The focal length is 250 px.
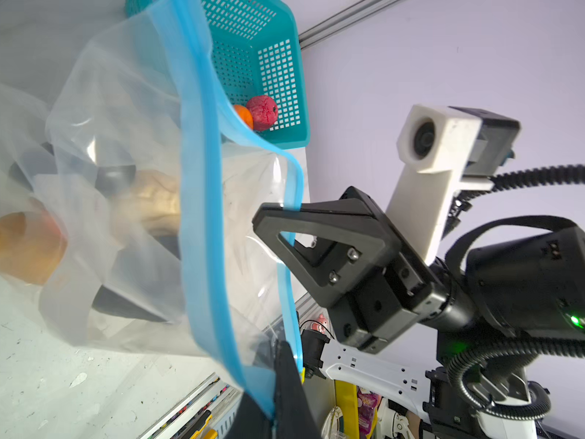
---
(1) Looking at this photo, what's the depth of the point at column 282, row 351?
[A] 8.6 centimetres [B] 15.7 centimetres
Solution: [A] 8.6 centimetres
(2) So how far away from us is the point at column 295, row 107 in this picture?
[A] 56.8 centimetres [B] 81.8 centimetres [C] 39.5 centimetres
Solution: [A] 56.8 centimetres
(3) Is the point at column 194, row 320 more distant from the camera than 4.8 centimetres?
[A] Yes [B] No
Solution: [A] Yes
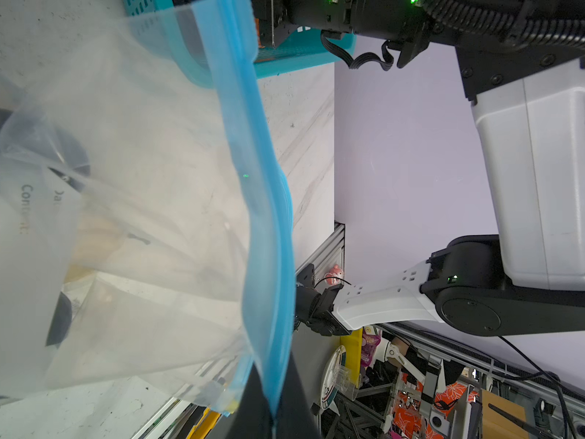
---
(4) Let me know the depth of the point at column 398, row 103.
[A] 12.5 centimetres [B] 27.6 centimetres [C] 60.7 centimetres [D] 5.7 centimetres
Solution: [C] 60.7 centimetres
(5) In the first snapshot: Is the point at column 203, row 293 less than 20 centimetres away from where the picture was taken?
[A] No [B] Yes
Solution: [B] Yes
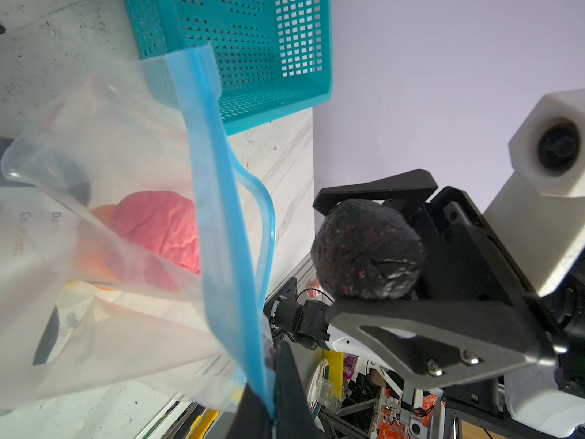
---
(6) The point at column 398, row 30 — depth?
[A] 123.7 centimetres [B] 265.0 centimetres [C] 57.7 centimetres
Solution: [C] 57.7 centimetres
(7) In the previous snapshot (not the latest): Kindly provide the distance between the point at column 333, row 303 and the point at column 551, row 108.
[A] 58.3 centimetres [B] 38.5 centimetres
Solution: [B] 38.5 centimetres
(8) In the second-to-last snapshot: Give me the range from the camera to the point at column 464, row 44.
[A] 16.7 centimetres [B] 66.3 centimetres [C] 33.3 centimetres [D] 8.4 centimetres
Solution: [A] 16.7 centimetres
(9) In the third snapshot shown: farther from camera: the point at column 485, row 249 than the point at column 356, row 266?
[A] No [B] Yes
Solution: [B] Yes
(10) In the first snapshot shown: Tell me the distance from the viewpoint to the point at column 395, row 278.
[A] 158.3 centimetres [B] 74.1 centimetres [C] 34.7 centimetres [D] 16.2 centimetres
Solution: [D] 16.2 centimetres
